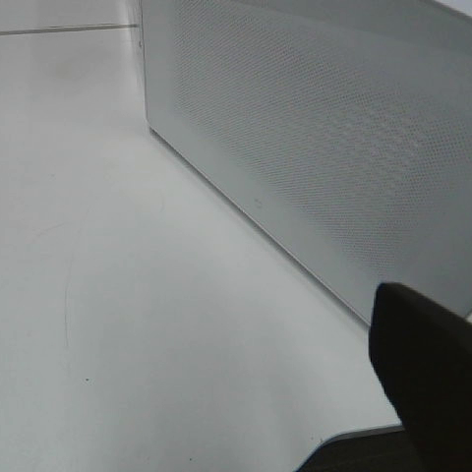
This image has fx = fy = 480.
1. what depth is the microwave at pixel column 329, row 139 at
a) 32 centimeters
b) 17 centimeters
a
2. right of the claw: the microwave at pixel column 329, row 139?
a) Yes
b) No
a
